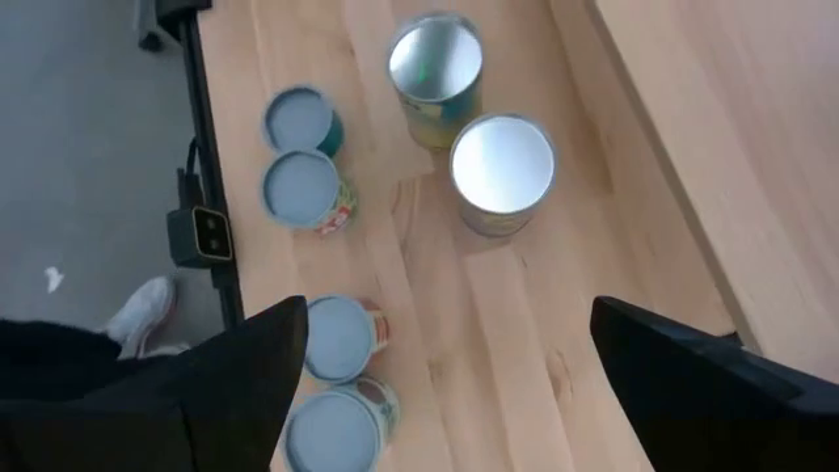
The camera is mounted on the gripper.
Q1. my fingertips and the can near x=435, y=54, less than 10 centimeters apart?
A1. No

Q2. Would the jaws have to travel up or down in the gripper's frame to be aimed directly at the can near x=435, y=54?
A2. Up

